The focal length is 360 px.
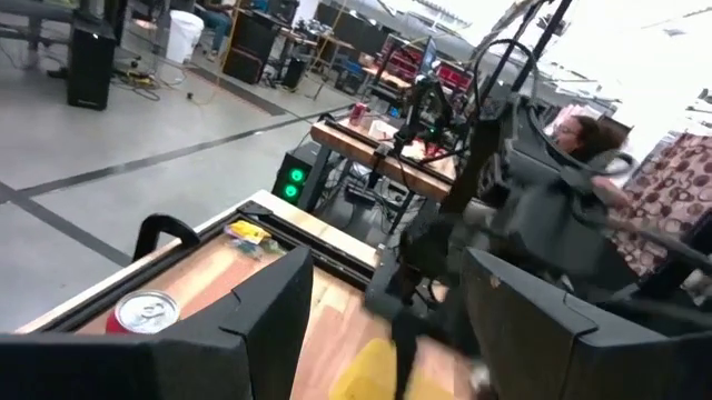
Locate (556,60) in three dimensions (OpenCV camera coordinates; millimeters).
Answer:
(2640, -1897, 4749)

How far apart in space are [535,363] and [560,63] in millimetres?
5678

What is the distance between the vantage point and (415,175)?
1.696 m

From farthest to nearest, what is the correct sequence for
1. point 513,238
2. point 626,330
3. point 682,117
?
1. point 682,117
2. point 513,238
3. point 626,330

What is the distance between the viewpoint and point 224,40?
16.470ft

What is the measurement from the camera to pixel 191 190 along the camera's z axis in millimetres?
2457

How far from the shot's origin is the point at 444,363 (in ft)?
2.101

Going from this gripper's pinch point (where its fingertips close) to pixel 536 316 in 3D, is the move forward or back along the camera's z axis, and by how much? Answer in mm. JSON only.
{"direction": "back", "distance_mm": 40}

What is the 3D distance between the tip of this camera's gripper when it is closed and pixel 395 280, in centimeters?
64.0

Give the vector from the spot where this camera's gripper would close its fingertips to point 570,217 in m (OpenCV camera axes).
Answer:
(0.146, -0.009, 0.154)

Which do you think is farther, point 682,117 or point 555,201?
point 682,117

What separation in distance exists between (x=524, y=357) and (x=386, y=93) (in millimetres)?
3213

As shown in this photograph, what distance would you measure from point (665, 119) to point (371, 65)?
3.661m

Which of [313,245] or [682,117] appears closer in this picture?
[313,245]

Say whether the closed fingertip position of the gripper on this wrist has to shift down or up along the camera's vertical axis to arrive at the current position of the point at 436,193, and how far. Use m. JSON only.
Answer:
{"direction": "up", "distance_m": 0.062}

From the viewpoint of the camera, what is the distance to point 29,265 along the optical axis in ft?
4.810

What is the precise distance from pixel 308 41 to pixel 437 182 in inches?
168.97

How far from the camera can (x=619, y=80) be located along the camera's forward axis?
4.445 meters

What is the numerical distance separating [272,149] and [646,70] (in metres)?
4.496

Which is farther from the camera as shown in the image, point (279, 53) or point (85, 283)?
point (279, 53)

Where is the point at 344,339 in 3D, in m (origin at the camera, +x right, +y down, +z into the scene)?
(-0.023, 0.226, 0.596)

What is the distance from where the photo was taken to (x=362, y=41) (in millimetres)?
5086

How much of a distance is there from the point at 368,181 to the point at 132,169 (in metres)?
1.709

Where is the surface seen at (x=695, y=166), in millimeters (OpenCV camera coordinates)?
(2634, -289, 2782)

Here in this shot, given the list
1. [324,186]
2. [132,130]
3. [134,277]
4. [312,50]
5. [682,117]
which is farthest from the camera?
[312,50]

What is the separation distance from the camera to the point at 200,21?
4.643m

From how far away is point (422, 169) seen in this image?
1791mm
